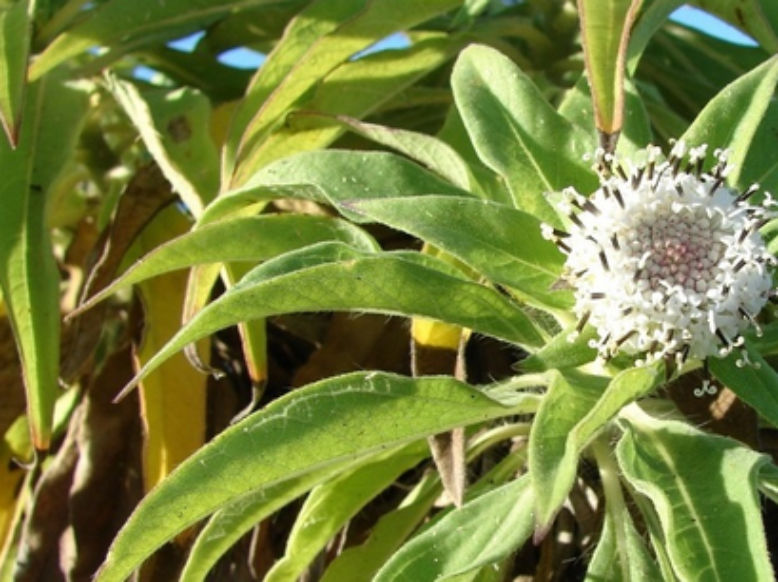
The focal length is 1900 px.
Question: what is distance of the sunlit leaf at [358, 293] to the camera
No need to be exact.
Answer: about 27 centimeters

